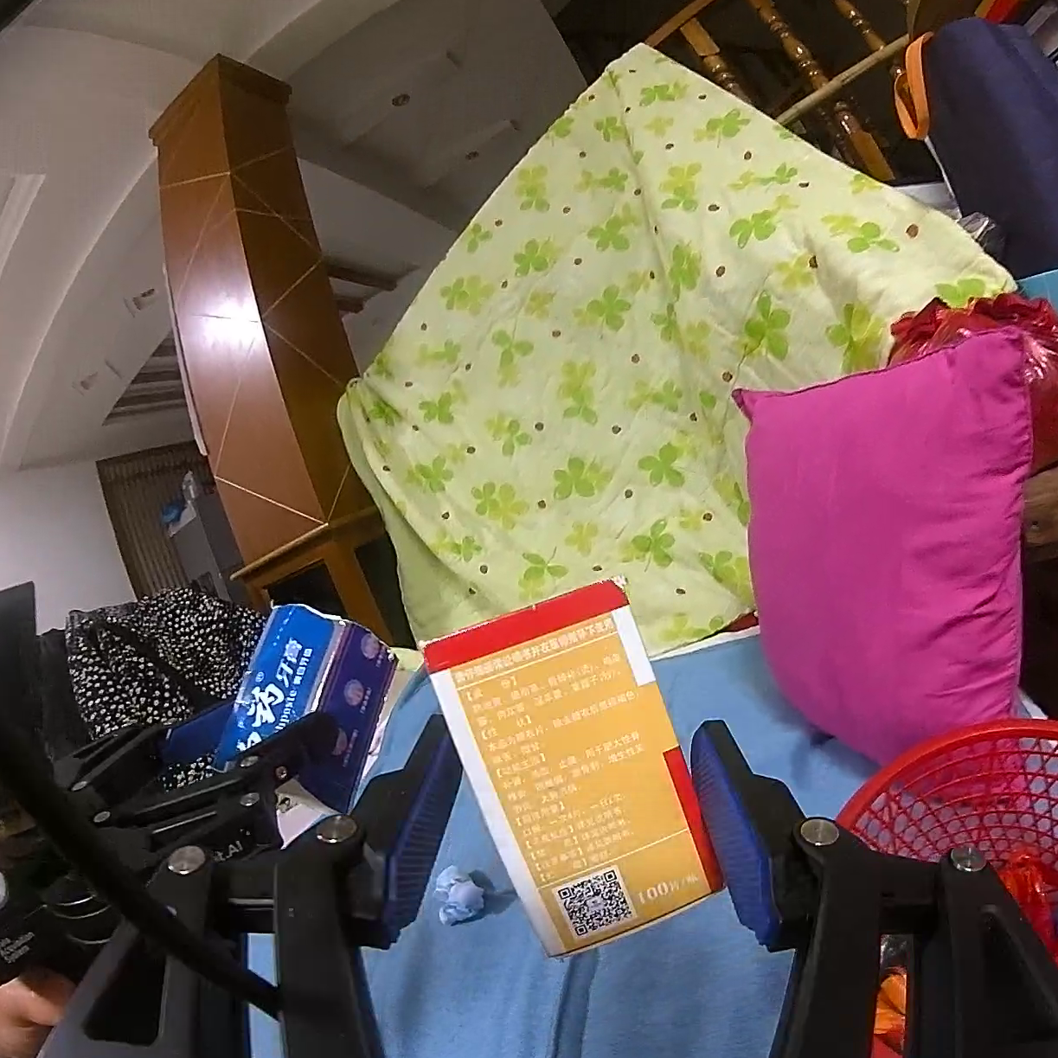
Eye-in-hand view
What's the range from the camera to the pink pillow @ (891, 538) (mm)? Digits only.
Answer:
329
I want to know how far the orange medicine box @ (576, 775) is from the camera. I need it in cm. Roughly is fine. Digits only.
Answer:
11
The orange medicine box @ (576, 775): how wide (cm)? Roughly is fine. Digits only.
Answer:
5
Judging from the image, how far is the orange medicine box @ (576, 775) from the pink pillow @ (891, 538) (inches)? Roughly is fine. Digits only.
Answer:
13
